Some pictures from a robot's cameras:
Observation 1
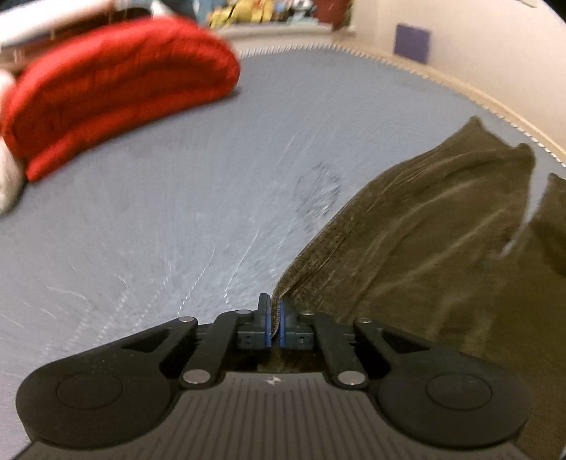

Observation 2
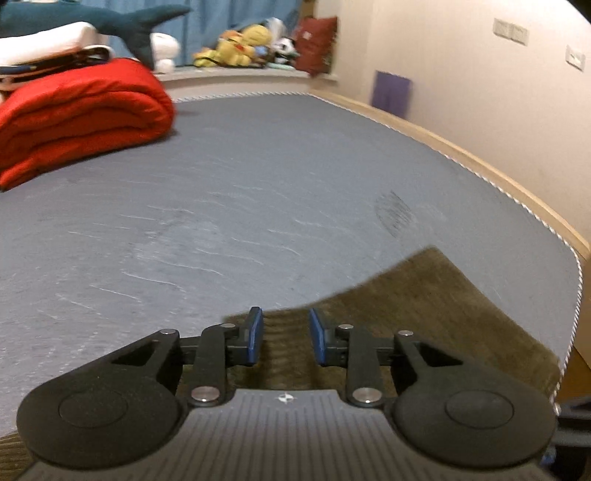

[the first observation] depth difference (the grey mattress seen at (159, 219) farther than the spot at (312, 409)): 10.0 in
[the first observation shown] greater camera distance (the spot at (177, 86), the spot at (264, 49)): The spot at (264, 49)
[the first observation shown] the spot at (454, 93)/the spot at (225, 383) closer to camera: The spot at (225, 383)
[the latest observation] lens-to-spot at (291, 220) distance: 15.7 in
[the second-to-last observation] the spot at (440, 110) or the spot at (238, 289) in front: The spot at (238, 289)
